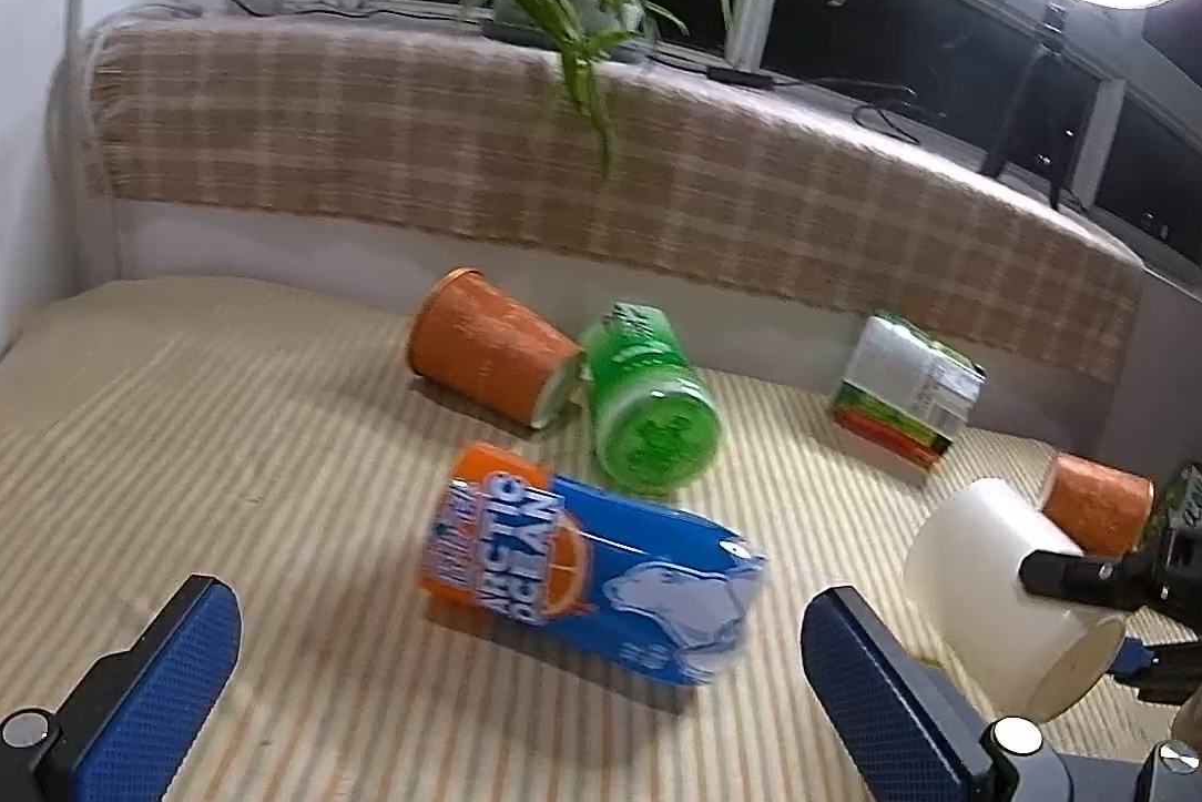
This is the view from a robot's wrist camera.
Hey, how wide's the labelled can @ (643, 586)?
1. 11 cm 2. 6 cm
2
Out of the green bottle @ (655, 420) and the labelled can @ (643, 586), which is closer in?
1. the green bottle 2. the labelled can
2
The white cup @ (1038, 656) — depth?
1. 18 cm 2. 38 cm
1
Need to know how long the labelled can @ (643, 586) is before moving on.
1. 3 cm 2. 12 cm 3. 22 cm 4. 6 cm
2
